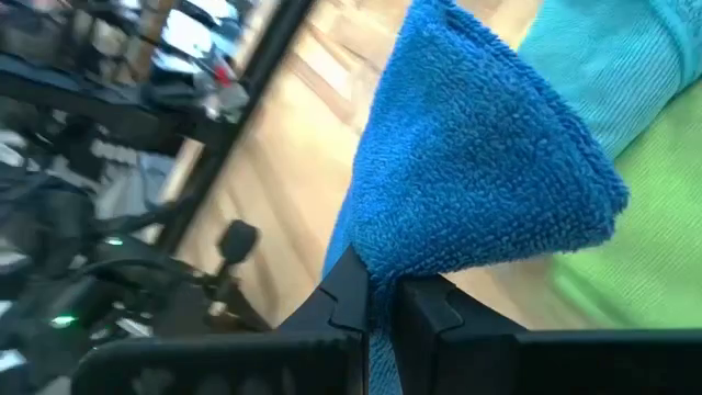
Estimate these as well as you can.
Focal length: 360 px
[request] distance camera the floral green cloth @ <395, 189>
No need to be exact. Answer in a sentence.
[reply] The camera can't see the floral green cloth from here.
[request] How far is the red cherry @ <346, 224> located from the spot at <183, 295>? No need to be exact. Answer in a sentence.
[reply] There isn't a red cherry in this view.
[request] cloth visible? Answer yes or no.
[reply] yes
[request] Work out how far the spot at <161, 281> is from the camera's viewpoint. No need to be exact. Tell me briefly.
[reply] 0.35 m from the camera.
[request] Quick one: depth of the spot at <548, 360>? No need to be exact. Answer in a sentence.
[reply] The spot at <548, 360> sits about 0.03 m away.
